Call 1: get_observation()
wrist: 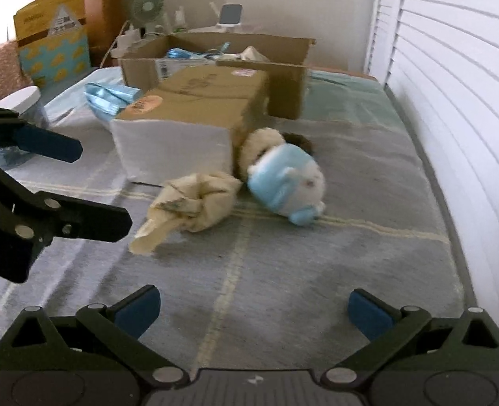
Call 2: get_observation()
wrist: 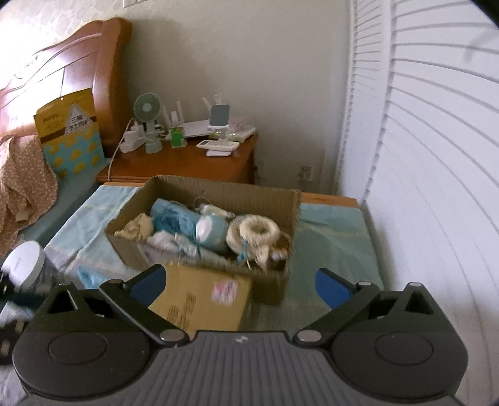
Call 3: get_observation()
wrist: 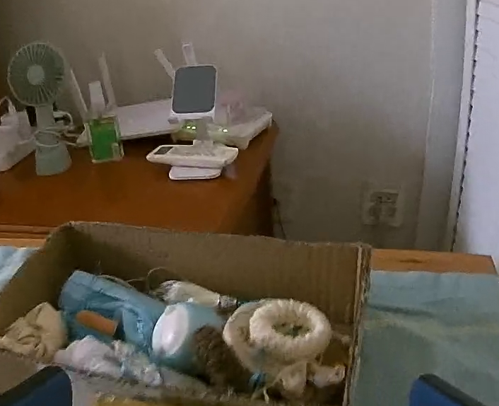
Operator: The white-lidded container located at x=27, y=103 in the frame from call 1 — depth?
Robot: approximately 10.0 in
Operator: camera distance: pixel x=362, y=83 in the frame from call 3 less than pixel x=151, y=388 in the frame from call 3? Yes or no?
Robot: no
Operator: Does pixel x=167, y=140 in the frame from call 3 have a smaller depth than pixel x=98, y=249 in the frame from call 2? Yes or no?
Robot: no
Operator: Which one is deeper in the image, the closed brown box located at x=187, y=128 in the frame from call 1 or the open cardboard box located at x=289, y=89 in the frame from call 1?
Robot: the open cardboard box
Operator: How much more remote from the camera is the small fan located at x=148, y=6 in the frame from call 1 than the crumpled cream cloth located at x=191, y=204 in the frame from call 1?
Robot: approximately 20.3 in
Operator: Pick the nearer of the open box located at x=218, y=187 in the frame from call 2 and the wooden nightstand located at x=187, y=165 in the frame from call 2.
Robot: the open box
